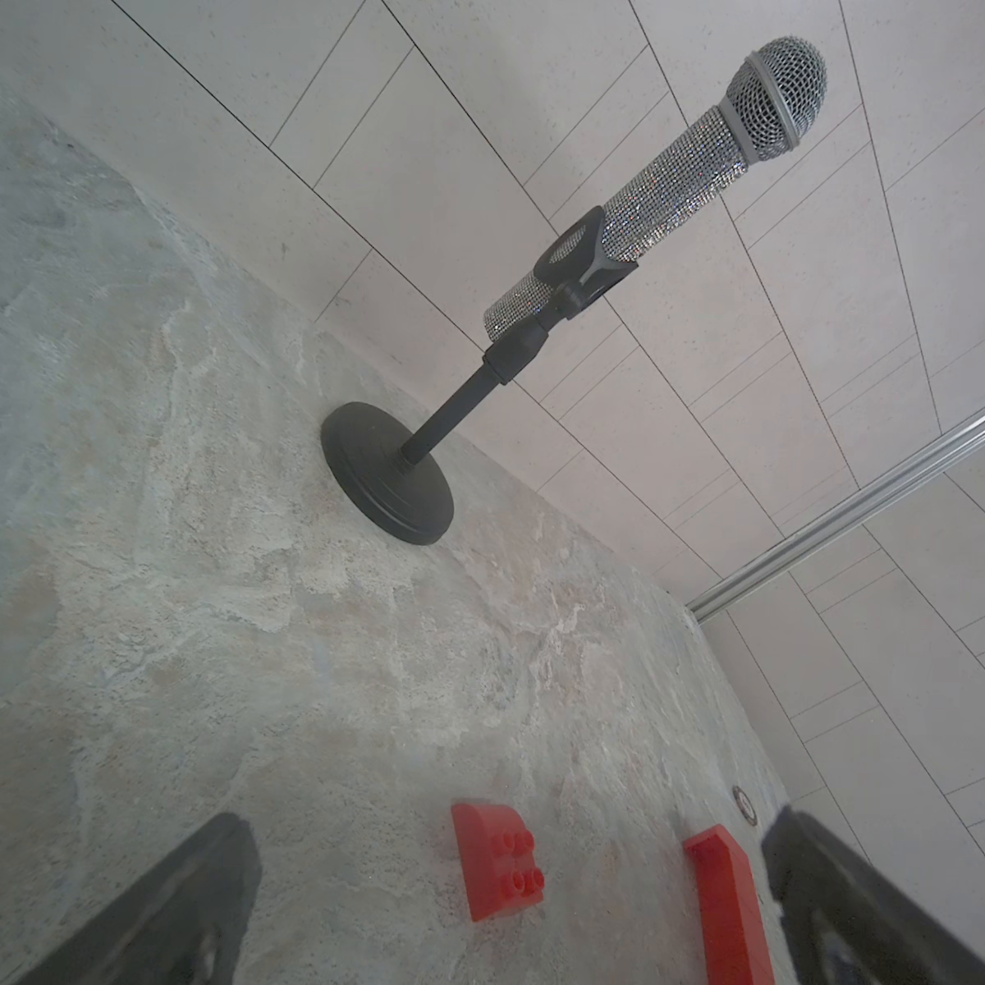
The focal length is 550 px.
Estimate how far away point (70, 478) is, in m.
0.206
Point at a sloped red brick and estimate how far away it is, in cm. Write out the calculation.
Location: (501, 860)
Edges: (462, 863), (535, 849)
Apparent size = √((535 - 462)² + (863 - 849)²) = 74 px
Physical size ≈ 3.3 cm
Distance = focal length · physical size / apparent size = 550 · 3.3 / 74 = 24.5 cm
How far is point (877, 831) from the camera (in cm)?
69.6
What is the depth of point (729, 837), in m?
0.410
